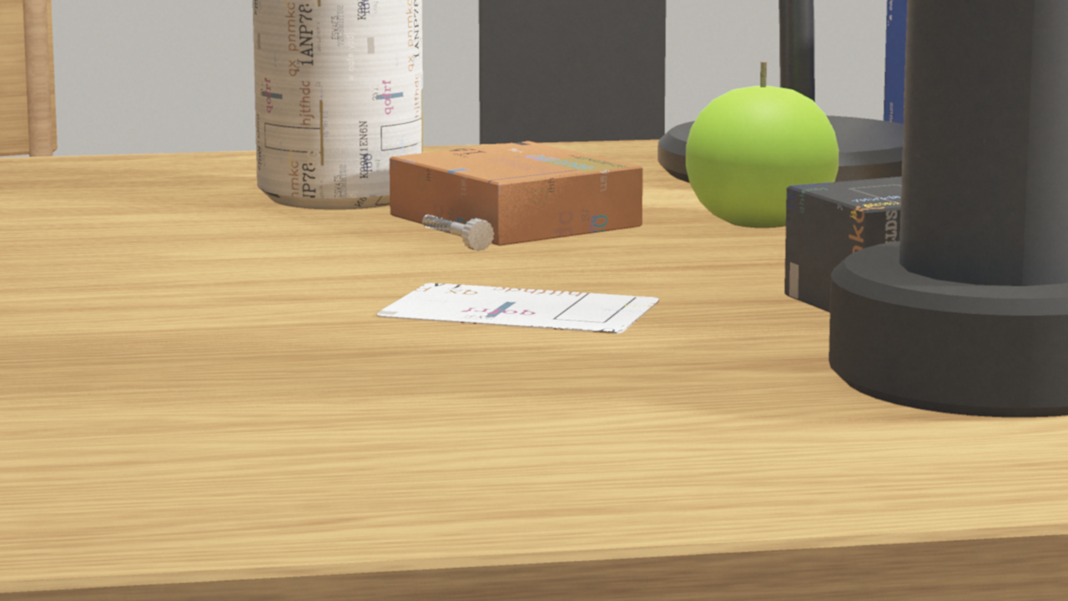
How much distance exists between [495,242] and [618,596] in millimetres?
378

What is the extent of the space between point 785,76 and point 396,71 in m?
0.188

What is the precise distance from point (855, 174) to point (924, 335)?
361mm

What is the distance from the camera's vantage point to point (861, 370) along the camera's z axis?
2.437 ft

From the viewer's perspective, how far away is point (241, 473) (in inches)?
26.34

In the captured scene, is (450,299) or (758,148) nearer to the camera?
(450,299)

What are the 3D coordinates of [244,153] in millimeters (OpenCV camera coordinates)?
(-137, -70, 1192)

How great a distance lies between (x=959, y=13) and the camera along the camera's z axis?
722 mm

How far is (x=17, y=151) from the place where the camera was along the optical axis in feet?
9.794

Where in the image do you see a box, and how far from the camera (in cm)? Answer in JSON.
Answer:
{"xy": [518, 190], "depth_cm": 97.1}

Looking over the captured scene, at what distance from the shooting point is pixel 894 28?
120.6 cm

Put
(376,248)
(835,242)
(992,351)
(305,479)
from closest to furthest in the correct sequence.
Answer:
(305,479) → (992,351) → (835,242) → (376,248)

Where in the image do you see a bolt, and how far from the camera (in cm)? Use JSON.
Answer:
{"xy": [469, 232], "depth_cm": 95.7}

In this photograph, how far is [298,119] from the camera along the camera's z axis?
3.397 feet

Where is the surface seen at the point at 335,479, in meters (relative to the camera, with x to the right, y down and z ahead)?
(-0.052, 0.047, 0.664)

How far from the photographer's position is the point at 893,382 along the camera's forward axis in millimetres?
733

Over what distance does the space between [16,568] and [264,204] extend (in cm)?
47.7

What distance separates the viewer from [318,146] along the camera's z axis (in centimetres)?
103.5

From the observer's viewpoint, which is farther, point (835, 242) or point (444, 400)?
point (835, 242)
